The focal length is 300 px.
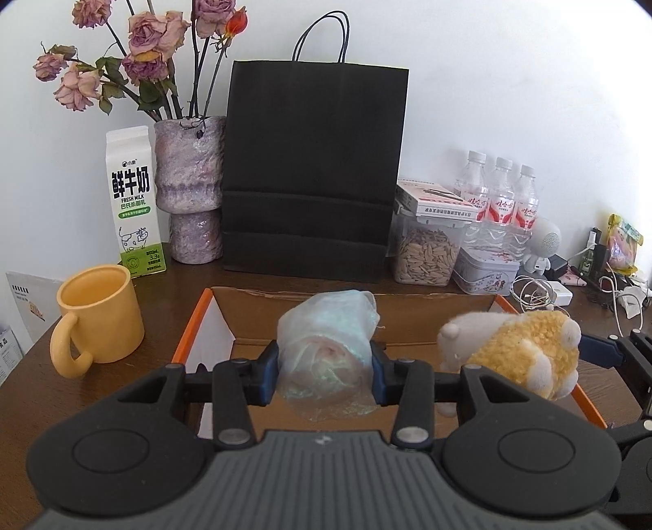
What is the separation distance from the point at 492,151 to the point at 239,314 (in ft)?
1.720

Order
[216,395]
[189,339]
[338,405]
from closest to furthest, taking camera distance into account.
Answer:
[216,395] < [338,405] < [189,339]

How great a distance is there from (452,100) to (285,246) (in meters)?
0.396

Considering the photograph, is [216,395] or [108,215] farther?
[108,215]

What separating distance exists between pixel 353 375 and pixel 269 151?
0.373m

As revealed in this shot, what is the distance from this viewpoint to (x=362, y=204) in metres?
0.432

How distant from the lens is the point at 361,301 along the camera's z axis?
144 millimetres

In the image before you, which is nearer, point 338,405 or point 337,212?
point 338,405

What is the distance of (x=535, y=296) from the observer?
461 millimetres

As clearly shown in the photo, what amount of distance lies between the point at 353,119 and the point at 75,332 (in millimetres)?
428

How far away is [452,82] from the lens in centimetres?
43.5

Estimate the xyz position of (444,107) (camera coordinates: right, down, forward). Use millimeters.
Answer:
(215, -294, 457)

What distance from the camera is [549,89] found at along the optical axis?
0.412 m

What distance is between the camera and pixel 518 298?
0.451 meters

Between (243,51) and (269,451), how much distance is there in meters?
0.574

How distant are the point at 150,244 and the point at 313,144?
292 millimetres

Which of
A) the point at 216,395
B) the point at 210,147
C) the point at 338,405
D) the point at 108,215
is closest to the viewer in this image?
the point at 216,395

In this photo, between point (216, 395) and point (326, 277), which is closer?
point (216, 395)

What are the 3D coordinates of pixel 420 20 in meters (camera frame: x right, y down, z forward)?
(0.171, -0.448, 0.384)

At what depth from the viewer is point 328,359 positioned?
0.114m

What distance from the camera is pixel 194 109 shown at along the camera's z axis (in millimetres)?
372

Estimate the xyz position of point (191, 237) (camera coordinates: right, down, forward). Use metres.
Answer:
(-0.219, -0.058, 0.464)

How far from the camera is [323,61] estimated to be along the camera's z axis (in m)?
0.421
